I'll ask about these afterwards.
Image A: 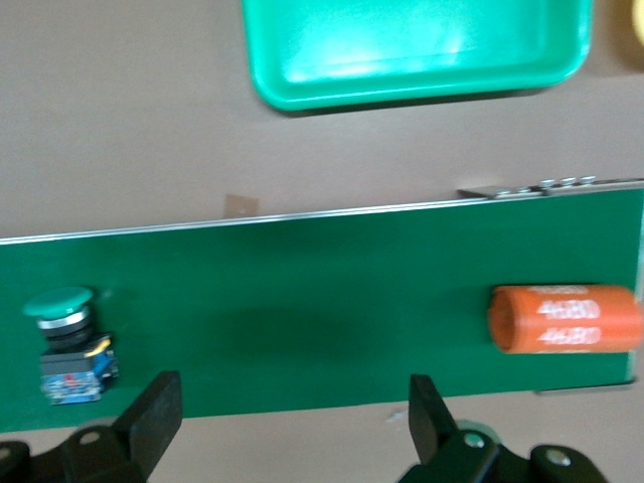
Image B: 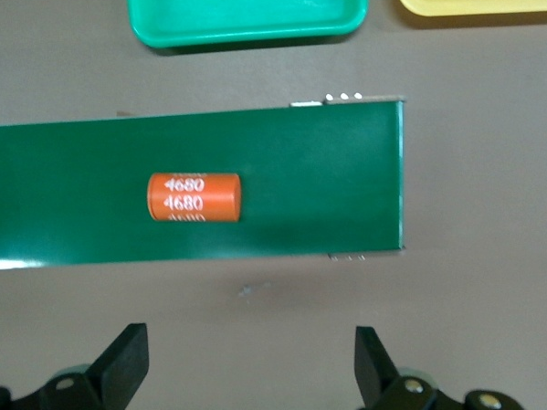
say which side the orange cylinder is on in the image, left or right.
Left
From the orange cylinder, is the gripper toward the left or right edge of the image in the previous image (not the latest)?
Left
